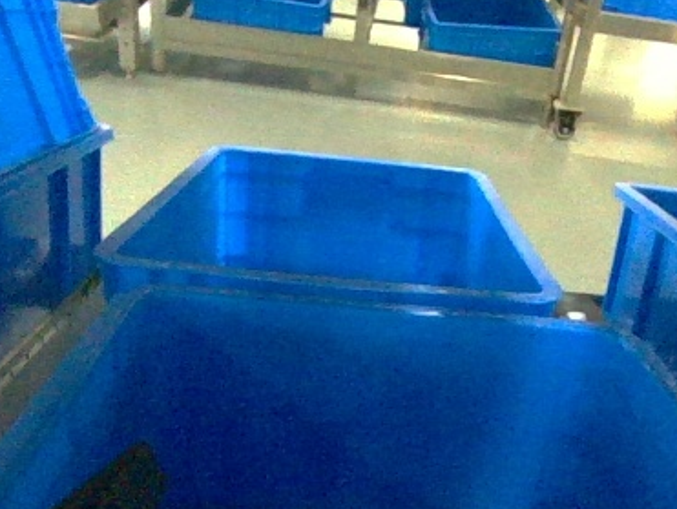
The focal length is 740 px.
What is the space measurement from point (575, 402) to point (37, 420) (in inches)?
12.33

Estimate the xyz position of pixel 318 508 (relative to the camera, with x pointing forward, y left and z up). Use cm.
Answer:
(49.7, 1.4, -17.5)

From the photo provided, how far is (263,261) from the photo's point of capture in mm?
902

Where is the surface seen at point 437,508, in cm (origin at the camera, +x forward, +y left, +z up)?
(49.3, -6.8, -17.5)

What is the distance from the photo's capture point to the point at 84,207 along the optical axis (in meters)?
0.831

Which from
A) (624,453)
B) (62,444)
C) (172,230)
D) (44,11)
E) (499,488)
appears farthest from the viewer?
(44,11)

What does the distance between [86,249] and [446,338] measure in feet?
1.702

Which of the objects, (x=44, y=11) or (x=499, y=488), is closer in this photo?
(x=499, y=488)

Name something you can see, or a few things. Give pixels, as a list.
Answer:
- empty crate (331, 225)

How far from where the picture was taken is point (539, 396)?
46.1 centimetres

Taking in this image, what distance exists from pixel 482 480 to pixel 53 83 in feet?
1.899

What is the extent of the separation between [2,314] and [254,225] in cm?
31.0

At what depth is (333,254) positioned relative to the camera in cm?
89.8

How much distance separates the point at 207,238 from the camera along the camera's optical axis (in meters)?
0.808

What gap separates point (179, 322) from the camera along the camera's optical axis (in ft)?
1.491

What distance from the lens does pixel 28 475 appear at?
0.291m

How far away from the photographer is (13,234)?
0.679 meters

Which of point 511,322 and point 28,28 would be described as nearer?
point 511,322
